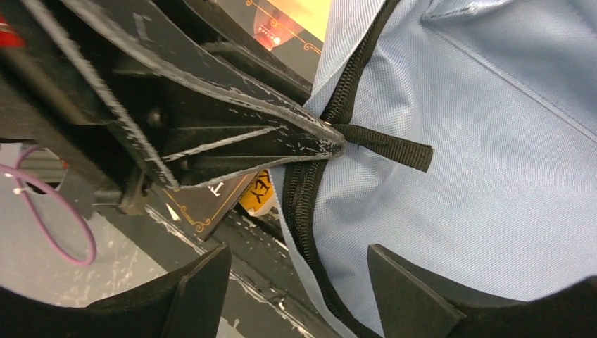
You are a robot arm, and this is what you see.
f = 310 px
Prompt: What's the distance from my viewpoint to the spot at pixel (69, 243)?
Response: Looks like 40.7 cm.

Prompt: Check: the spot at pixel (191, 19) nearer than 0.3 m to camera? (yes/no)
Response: Yes

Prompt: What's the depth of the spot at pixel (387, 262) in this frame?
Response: Roughly 11.2 cm from the viewpoint.

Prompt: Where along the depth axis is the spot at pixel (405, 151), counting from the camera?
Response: Somewhere near 12.8 cm.

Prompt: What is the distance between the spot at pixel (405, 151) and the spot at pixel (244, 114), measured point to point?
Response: 6.8 cm or so.

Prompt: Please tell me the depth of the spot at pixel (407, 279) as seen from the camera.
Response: Close to 9.2 cm.

